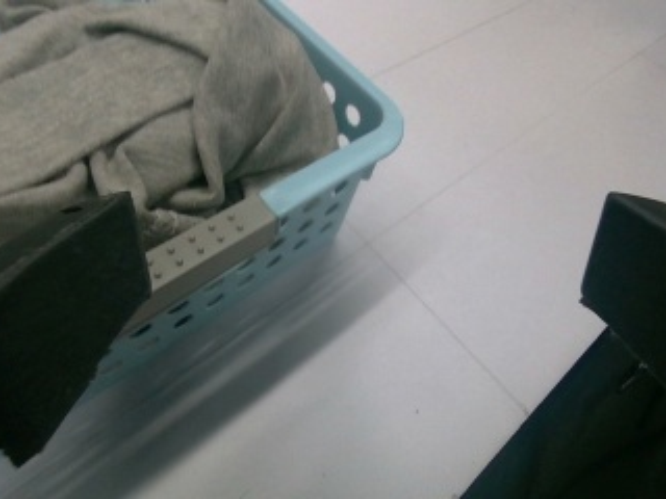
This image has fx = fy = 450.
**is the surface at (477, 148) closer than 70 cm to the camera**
yes

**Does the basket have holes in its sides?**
Yes, the basket's sides have rows of holes.

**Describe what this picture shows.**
A light blue plastic basket with holes in its sides holds crumpled grey fabric on a white tiled floor, with dark gripper jaws at the left and right edges.

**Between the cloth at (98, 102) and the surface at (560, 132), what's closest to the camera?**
the cloth at (98, 102)

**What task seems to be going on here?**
The gripper seems to be handling a laundry basket or the fabric in it.

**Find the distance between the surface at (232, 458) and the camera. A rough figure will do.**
~17 cm

